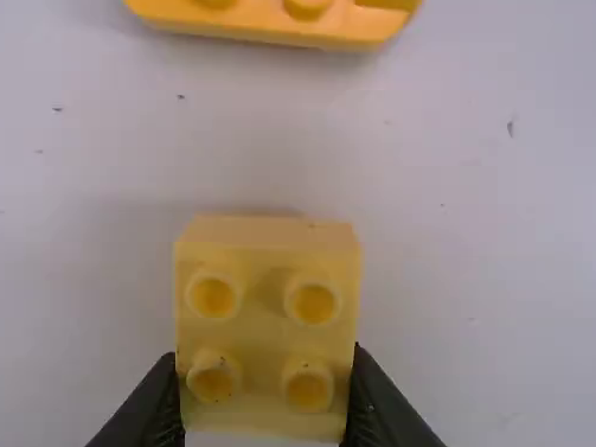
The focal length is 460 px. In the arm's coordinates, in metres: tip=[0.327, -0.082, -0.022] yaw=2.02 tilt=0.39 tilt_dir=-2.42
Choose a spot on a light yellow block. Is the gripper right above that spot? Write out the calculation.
Light yellow block: pixel (269, 323)
Spot straight below the gripper: (263, 376)
Error right in the picture ~ 0.002 m
Error up in the picture ~ 0.016 m
Picture right, in the arm's axes = (cos(yaw), sin(yaw)) = (cos(2.02), sin(2.02)) = (-0.434, 0.901)
Picture up, in the arm's axes = (-sin(yaw), cos(yaw)) = (-0.901, -0.434)
Move = error right * picture right + error up * picture up = 0.002 * (-0.434, 0.901) + 0.016 * (-0.901, -0.434) = (-0.015, -0.005) m
New position = tip + move = (0.327, -0.082) + (-0.015, -0.005) = (0.312, -0.087) m
Distance to move = sqrt((-0.015)**2 + (-0.005)**2) = 0.016 m
Lined up (within 0.02 m)? 0.016 < 0.02, so yes
